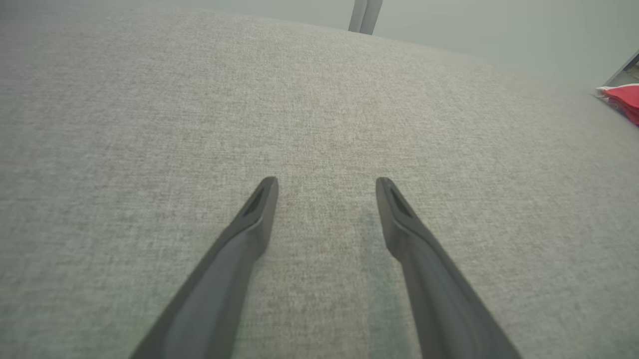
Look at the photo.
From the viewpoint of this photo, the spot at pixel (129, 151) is 10 cm away.
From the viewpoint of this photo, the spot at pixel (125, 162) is 10 cm away.
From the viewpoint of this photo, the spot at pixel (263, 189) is 10 cm away.
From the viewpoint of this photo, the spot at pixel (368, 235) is 10 cm away.
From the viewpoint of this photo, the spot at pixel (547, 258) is 11 cm away.
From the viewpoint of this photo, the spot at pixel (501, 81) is 26 cm away.
